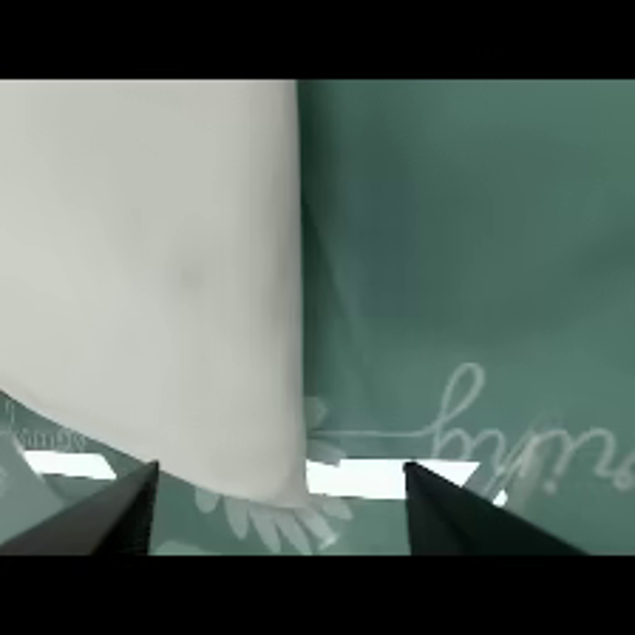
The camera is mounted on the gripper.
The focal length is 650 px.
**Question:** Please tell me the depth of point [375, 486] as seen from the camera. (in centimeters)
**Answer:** I'd estimate 24.2 cm.

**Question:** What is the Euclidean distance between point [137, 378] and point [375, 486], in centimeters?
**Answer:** It's about 11.1 cm.

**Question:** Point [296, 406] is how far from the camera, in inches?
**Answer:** The camera is 9.8 in from point [296, 406].

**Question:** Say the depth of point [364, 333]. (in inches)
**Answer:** Around 8.4 in.

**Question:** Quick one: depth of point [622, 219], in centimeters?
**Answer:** Point [622, 219] sits about 15.3 cm away.

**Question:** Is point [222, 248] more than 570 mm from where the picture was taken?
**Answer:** Nope

